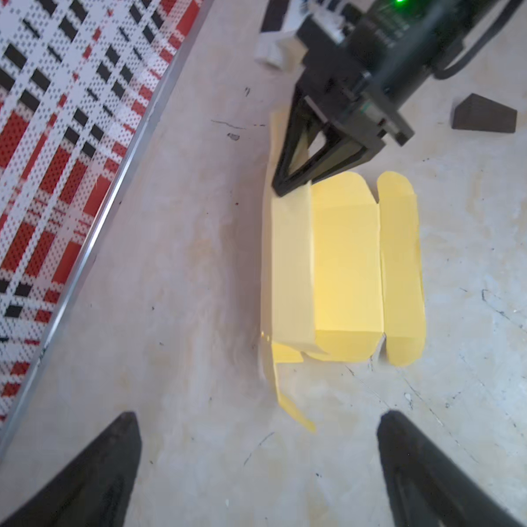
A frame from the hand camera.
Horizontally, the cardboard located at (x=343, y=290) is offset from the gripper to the right.
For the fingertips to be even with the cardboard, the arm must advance 218 mm.
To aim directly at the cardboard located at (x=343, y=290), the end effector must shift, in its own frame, down.
